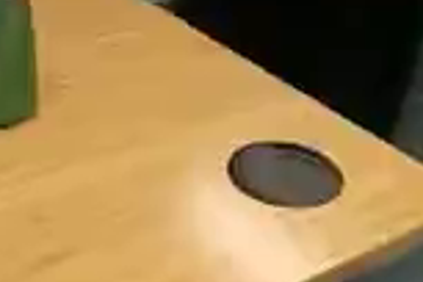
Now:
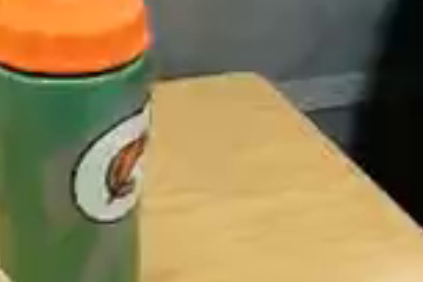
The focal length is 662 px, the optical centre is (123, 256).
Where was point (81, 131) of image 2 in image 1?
out of view
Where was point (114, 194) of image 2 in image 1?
out of view
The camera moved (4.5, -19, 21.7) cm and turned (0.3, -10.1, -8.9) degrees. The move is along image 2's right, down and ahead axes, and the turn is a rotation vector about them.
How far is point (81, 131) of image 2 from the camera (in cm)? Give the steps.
Same point in image 1: out of view, so can't triangulate
Estimated depth ≈ 26.7 cm
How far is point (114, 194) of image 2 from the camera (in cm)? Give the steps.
Same point in image 1: out of view, so can't triangulate
Estimated depth ≈ 29.6 cm
